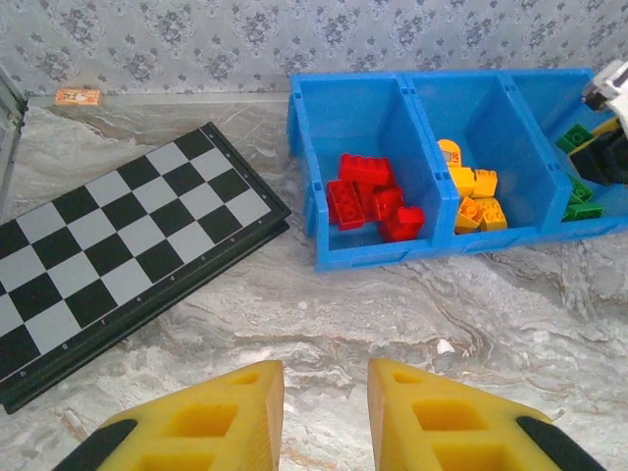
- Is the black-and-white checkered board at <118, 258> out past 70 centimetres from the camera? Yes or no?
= no
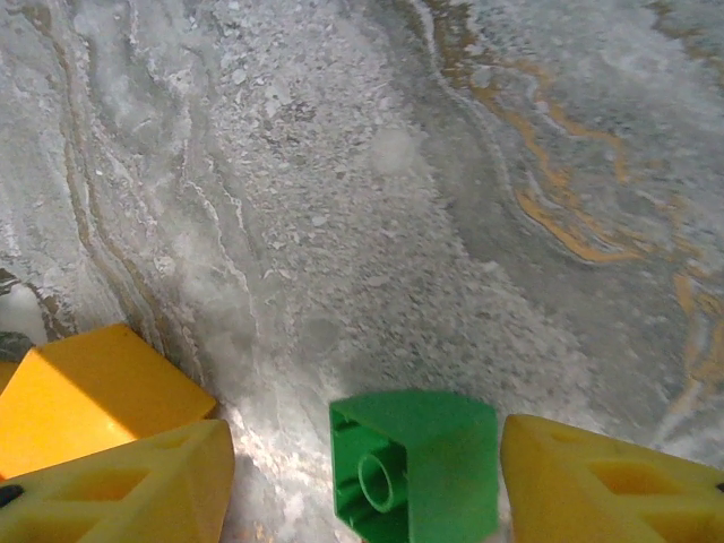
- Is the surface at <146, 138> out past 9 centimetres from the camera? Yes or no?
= yes
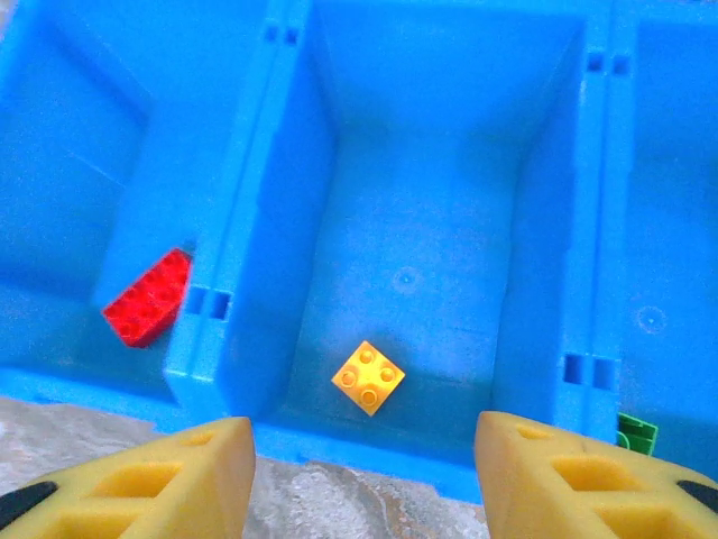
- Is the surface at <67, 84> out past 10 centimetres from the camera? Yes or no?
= yes
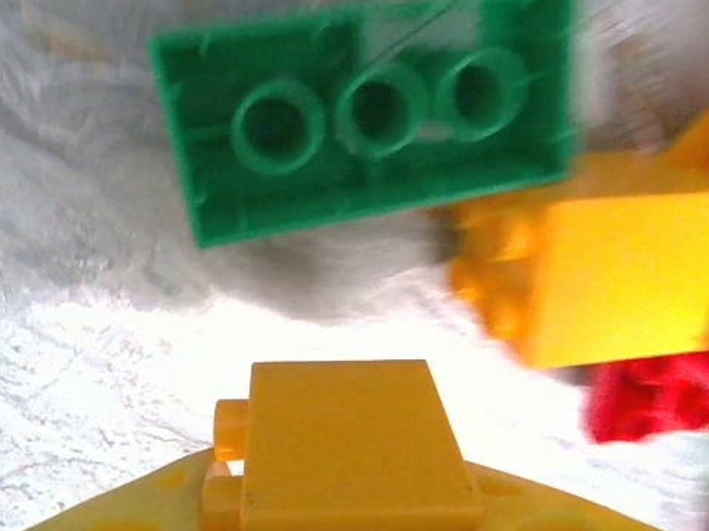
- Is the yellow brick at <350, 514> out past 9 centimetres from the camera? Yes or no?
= no
